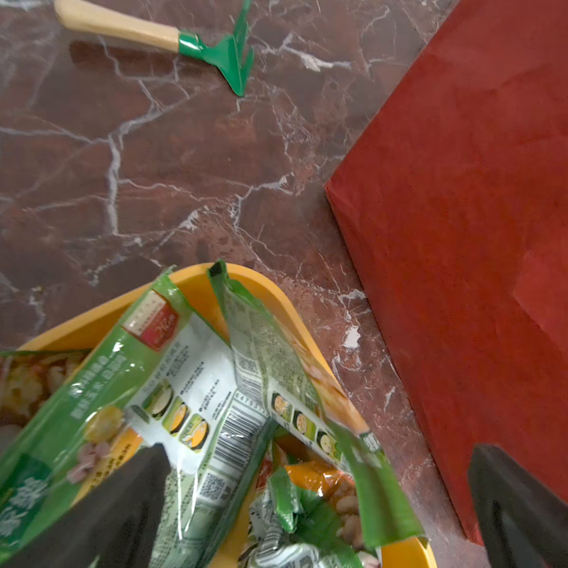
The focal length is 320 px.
- the wooden handle L/R of the gripper: Left
- fingertip-to-green packet at (153, 391) distance: 108 mm
- fingers to the yellow tray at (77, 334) forward along the approach axis: 68 mm
- jaw tips to the wooden handle forward along the approach axis: 271 mm
